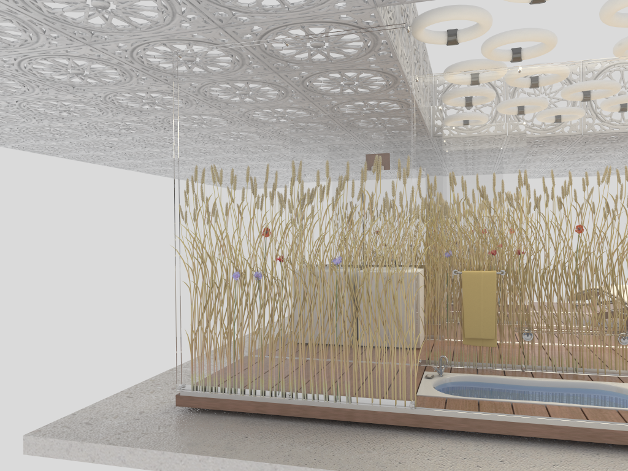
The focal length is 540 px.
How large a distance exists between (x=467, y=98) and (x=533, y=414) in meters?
2.66

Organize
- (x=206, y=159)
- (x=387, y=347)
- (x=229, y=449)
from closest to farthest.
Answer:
(x=229, y=449) → (x=387, y=347) → (x=206, y=159)

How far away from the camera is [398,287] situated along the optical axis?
3.68 metres

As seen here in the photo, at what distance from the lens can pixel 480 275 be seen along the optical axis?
4650mm

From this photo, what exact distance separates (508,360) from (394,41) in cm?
282

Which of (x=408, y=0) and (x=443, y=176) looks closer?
(x=408, y=0)

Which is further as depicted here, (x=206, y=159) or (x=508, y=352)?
(x=508, y=352)

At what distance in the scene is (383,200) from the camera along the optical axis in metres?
3.71

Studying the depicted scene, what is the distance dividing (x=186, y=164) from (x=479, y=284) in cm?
262

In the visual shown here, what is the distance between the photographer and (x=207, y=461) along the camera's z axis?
3.34 meters

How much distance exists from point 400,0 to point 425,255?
2.16 meters

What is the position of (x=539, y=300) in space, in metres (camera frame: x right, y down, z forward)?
(1.91, 0.55, 4.60)

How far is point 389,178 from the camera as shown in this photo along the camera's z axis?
3700 millimetres

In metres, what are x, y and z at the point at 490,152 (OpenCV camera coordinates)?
(1.53, -0.72, 4.71)

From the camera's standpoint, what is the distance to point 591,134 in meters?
4.48

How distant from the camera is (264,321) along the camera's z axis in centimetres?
396

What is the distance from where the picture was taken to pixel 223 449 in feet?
11.3

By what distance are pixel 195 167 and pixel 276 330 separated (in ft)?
4.47

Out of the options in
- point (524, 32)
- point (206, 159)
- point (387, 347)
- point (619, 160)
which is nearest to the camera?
point (387, 347)

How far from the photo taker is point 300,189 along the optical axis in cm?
388

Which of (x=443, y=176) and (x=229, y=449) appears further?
(x=443, y=176)

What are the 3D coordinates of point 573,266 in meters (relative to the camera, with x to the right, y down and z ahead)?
(2.16, 0.26, 4.53)

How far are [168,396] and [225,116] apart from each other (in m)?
2.38
